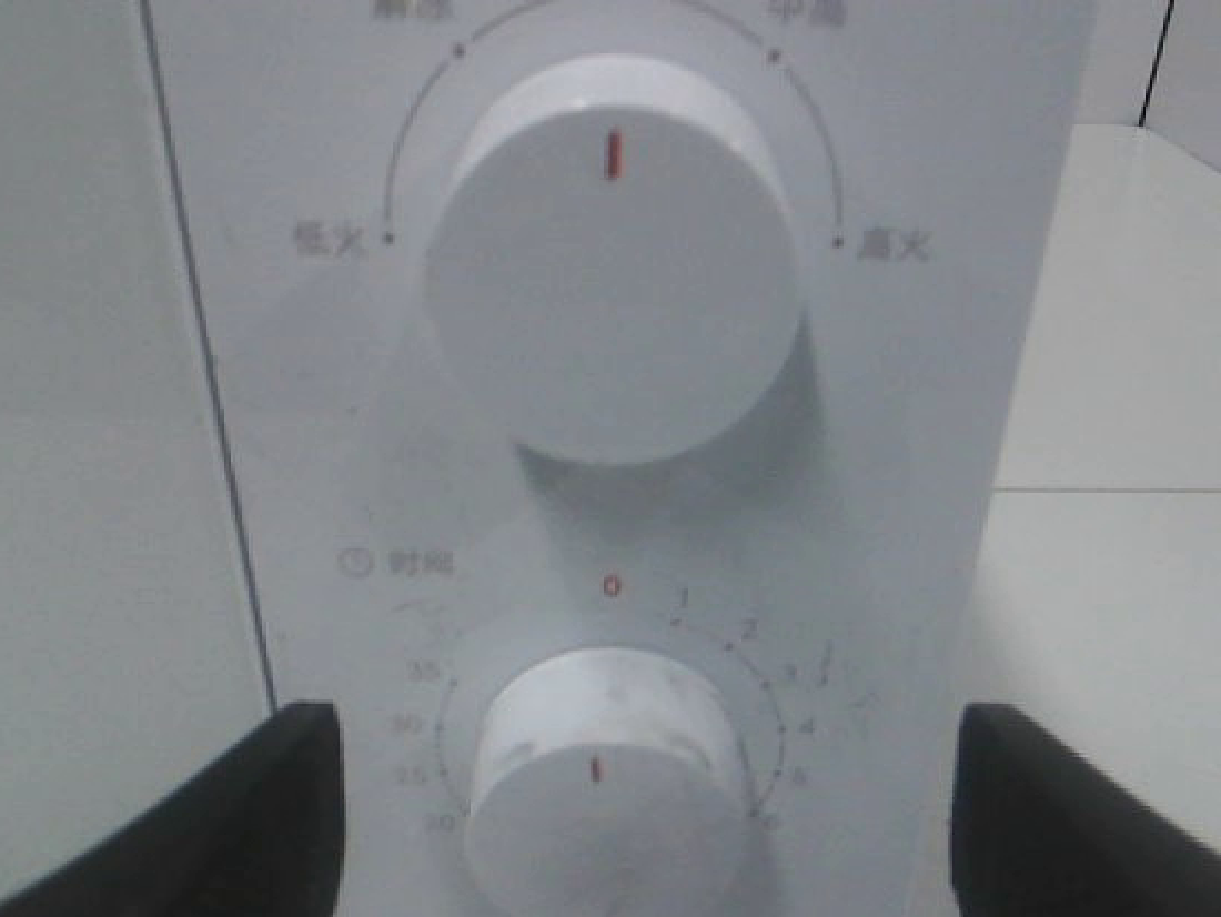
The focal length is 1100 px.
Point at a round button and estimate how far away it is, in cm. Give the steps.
Position in the image: (616, 287)
Endpoints: (574, 61), (640, 459)
Apparent size = √((640 - 574)² + (459 - 61)²) = 403 px
Physical size ≈ 4.0 cm
Depth = focal length × physical size / apparent size = 1100 × 4.0 / 403 = 10.9 cm
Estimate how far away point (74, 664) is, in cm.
15.0
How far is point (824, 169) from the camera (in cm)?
11.8
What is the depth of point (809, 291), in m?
0.125
